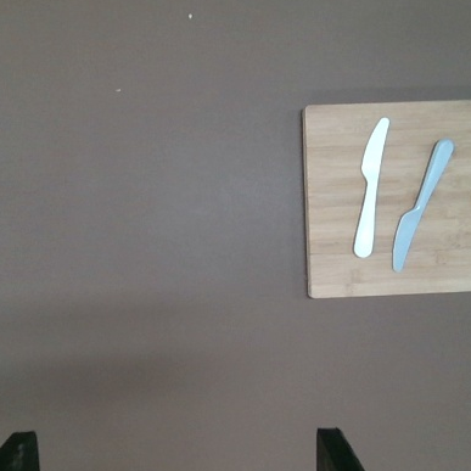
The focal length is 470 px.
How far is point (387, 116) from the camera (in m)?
0.576
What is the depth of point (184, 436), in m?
0.606
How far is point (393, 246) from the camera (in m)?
0.585
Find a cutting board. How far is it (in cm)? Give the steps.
Location: (461, 252)
Opposite edges: (433, 101), (439, 291)
Size in pixels = sqrt((439 - 433)^2 + (291 - 101)^2) = 190 px
True size ≈ 23.6 cm
Depth = focal length * true size / size in pixels = 470 * 23.6 / 190 = 58.4 cm
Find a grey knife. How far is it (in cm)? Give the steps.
Location: (444, 147)
Opposite edges: (393, 263), (446, 139)
Size in pixels = sqrt((446 - 393)^2 + (263 - 139)^2) = 135 px
True size ≈ 16.5 cm
Depth = focal length * true size / size in pixels = 470 * 16.5 / 135 = 57.4 cm
